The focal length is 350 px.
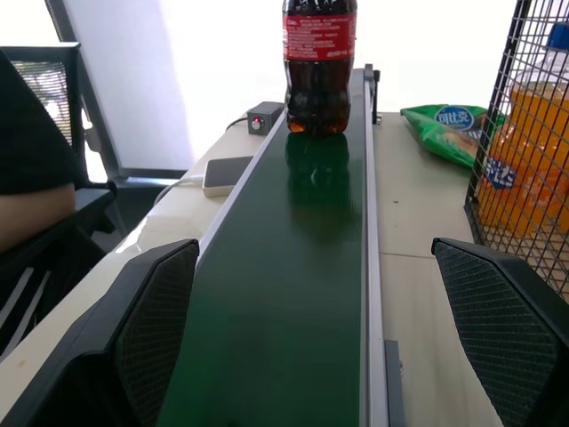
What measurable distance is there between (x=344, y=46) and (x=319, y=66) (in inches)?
0.94

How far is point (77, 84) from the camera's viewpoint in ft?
2.60

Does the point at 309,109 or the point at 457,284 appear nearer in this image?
the point at 457,284

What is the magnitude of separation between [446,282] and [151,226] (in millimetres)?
325

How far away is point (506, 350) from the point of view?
0.07m

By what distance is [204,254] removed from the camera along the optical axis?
0.18 metres

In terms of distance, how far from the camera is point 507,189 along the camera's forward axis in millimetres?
284

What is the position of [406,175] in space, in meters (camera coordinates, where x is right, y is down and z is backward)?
(0.142, -0.045, -0.404)

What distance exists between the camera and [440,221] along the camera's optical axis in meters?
0.32

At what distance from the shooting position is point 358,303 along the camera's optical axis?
15.0 centimetres

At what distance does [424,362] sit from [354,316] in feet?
0.29

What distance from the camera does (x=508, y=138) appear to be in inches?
10.51

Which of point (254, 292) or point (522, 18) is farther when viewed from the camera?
point (522, 18)

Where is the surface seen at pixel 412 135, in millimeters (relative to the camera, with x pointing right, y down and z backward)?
(182, -112, -495)

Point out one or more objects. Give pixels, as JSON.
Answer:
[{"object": "long dark-green conveyor belt", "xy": [293, 294]}]

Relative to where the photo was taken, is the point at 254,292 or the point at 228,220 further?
the point at 228,220

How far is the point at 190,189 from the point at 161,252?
13.97 inches

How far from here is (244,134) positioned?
0.58 m
